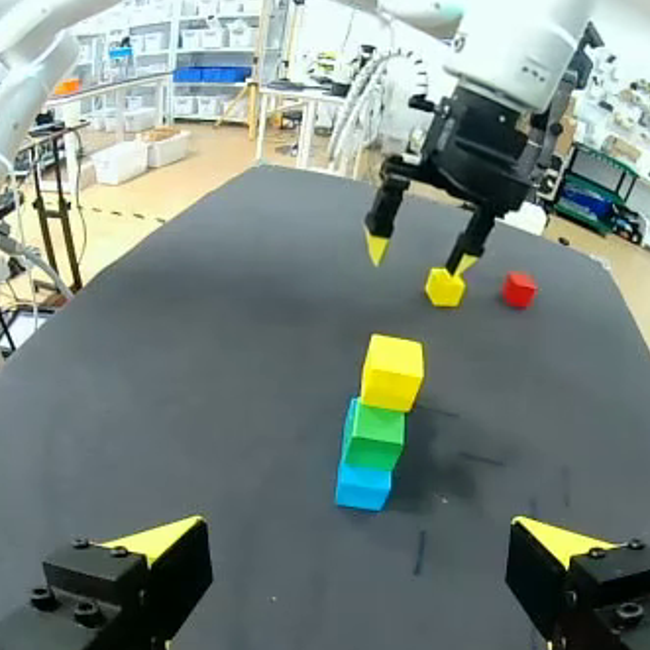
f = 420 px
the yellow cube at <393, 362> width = 3 cm
